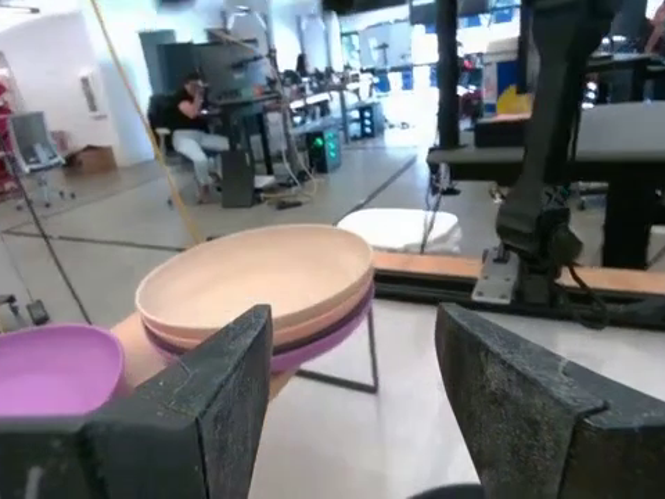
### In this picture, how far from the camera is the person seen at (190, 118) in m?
4.00 m.

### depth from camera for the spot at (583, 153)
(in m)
0.79 m.

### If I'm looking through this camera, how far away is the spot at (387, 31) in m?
4.50 m.

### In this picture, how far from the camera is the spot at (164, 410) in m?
0.06 m.

